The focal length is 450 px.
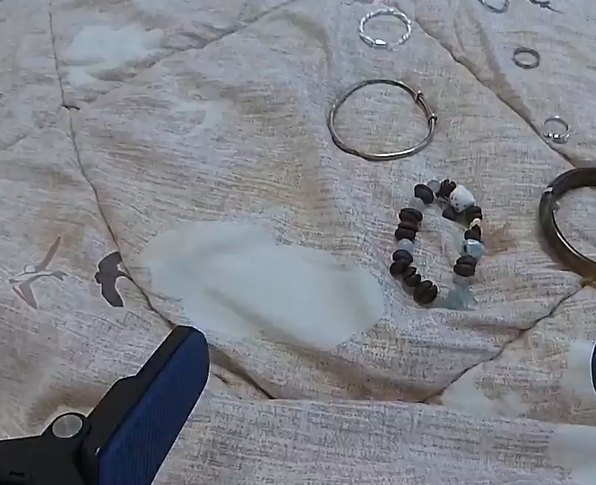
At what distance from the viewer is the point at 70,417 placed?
0.252 feet

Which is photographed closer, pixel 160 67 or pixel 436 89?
pixel 436 89

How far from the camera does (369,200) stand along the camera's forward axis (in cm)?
24.2

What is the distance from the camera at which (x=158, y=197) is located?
0.262m

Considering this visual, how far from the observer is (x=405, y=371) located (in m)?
0.188

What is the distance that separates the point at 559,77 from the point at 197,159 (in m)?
0.251

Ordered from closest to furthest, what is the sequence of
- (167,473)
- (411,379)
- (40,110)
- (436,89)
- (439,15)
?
(167,473) → (411,379) → (436,89) → (439,15) → (40,110)

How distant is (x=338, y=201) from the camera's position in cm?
23.9

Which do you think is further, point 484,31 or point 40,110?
point 40,110

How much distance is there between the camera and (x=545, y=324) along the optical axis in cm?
18.7

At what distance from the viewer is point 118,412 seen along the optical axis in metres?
0.078

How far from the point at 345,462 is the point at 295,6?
0.323 meters

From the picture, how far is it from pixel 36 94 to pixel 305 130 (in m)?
0.264

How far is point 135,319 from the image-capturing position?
22.1 cm

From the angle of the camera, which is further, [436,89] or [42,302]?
[436,89]

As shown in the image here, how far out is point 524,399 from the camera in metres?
0.172

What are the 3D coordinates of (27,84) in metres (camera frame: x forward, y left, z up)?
(0.354, 0.266, 0.136)

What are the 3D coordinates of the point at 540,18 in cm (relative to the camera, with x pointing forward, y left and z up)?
(29.2, -18.9, 18.1)

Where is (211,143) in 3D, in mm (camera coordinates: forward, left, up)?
(277, 56, 61)

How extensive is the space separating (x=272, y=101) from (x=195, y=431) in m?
0.203

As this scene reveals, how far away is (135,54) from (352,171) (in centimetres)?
22.0

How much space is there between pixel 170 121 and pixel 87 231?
0.093m

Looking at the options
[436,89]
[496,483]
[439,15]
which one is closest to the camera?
[496,483]
